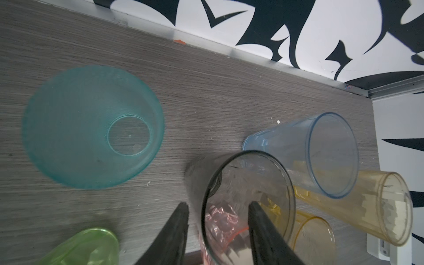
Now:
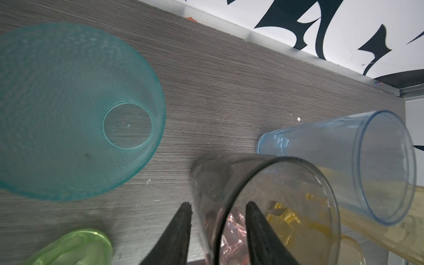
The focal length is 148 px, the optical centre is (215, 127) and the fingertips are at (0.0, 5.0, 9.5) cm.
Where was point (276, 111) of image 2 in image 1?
[257, 116]
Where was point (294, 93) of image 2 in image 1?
[273, 100]
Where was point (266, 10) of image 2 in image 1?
[244, 31]
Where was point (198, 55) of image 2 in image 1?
[187, 72]
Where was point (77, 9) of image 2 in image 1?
[83, 40]
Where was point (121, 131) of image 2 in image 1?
[124, 140]
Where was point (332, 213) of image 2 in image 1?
[289, 191]
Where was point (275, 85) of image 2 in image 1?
[255, 93]
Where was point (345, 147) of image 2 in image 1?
[300, 142]
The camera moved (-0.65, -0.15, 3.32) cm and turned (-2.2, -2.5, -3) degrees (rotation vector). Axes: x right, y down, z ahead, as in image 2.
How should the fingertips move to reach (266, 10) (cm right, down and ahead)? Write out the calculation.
Same point in image 1: (244, 31)
Lens distortion: small
Without the rotation = (244, 31) rotated by (2.2, 2.5, 3) degrees = (257, 24)
Parallax in y = 24 - 10 = 14 px
Pixels from centre = 24 - 127 = -103 px
Depth = (focal length · move down - pixels from centre · move ahead) / parallax = (148 · (-0.15) - (-103) · 3.32) / 14 = (-22.2 - (-341.96)) / 14 = 319.76 / 14 = 22.8 cm
Right of the camera ≈ 7.8 cm
Down from the camera ≈ -16.9 cm
Offset = (right, down, depth) - fingertips = (7.8, -16.9, 22.8) - (0.0, 5.0, 9.5) = (7.8, -21.9, 13.3) cm
Between the fingers? no
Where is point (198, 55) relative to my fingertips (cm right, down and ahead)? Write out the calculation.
Same point in image 1: (187, 72)
Lens distortion: small, but non-square pixels can throw off triangulation
Estimated depth ≈ 21.1 cm
Right of the camera ≈ -2.5 cm
Down from the camera ≈ -9.6 cm
Offset = (right, down, depth) - fingertips = (-2.5, -9.6, 21.1) - (0.0, 5.0, 9.5) = (-2.5, -14.6, 11.6) cm
Between the fingers? no
